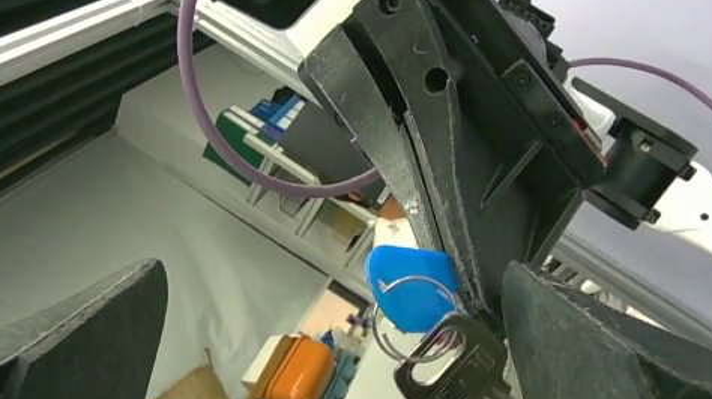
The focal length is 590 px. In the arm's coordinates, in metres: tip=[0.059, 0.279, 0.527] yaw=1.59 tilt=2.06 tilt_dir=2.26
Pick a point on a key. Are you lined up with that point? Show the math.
Key: pixel (470, 386)
Spot straight below the gripper: (422, 332)
Offset right in the picture ≈ -0.003 m
Offset up in the picture ≈ -0.015 m
Picture right, in the arm's axes = (cos(yaw), sin(yaw)) = (cos(1.59), sin(1.59)) = (-0.019, 1.000)
Picture up, in the arm's axes = (-sin(yaw), cos(yaw)) = (-1.000, -0.019)
Move = offset right × picture right + offset up × picture up = -0.003 × (-0.019, 1.000) + (-0.015) × (-1.000, -0.019) = (0.015, -0.003) m
New position = tip + move = (0.059, 0.279) + (0.015, -0.003) = (0.074, 0.276) m
Distance to move = √(0.015² + (-0.003)²) = 0.015 m
Lined up (within 0.02 m)? 0.015 < 0.02, so yes
